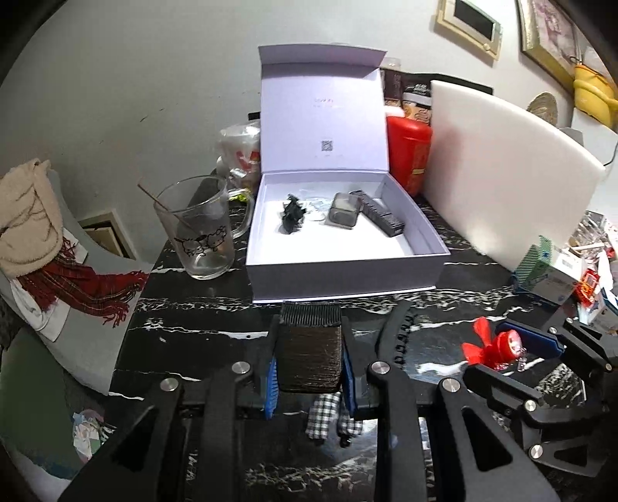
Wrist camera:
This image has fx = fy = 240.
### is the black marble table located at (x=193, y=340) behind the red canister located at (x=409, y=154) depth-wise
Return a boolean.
False

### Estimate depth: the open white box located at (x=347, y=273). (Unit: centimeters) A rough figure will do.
Approximately 24 cm

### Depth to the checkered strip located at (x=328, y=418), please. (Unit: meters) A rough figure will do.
Approximately 0.16 m

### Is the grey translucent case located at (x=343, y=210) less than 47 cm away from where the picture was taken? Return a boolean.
True

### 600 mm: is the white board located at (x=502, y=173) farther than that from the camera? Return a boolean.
False

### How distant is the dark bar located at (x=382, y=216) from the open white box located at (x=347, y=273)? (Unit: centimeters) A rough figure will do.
Approximately 16 cm

